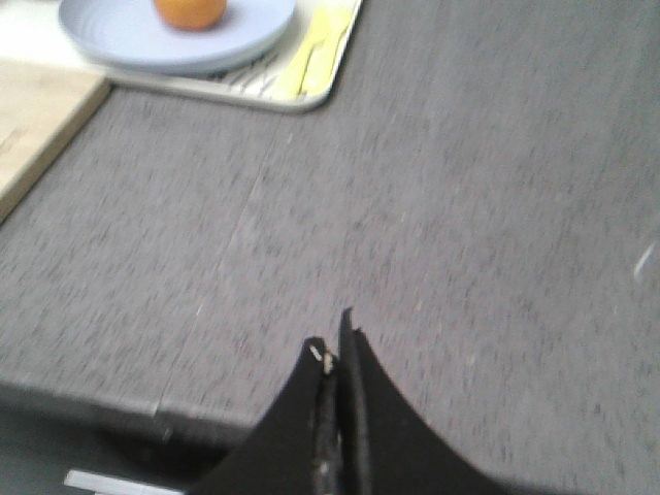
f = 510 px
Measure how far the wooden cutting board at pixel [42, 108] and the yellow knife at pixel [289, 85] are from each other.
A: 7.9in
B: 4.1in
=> A
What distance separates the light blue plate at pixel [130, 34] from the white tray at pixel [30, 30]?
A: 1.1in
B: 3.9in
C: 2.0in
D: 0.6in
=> B
